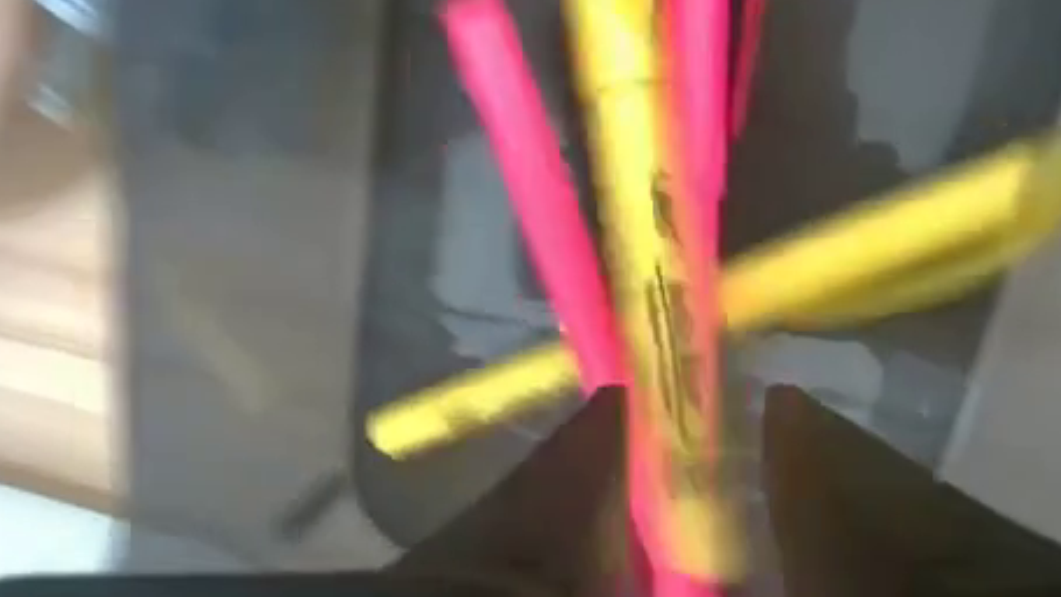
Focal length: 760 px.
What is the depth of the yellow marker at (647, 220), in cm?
12.4
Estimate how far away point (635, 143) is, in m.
0.122
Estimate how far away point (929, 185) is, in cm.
13.4
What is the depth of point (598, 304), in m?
0.129
